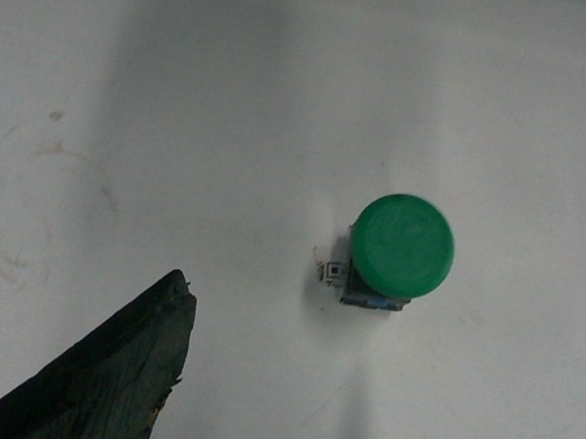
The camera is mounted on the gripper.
Input: For the green button near (401, 237), is its width over 2 centimeters? (yes/no)
Output: Yes.
